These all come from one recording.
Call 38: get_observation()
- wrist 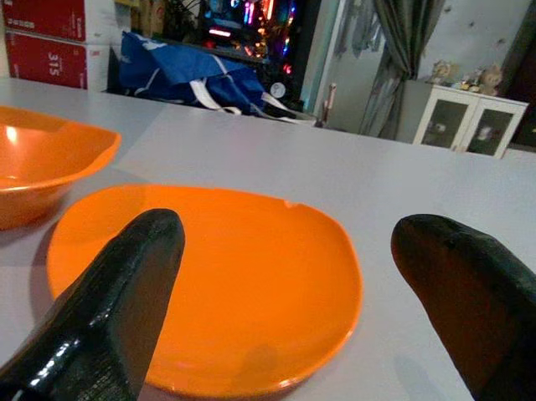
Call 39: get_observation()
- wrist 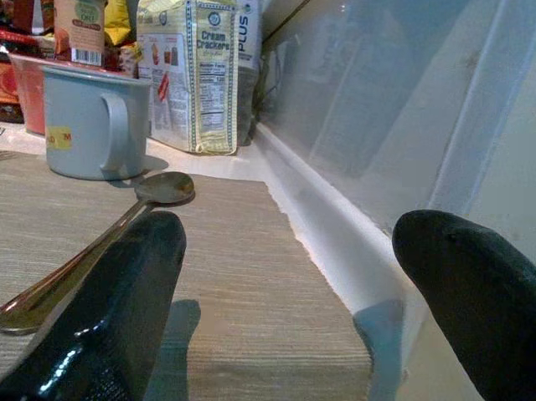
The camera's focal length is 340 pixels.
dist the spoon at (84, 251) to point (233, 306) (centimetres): 7.8
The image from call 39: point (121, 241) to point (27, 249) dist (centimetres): 11.3
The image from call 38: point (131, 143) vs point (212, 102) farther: point (212, 102)
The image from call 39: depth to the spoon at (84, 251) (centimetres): 16.1
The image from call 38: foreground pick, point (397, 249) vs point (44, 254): point (397, 249)
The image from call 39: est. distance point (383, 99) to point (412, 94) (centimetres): 2.7
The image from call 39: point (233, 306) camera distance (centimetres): 14.5
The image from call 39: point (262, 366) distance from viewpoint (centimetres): 12.1
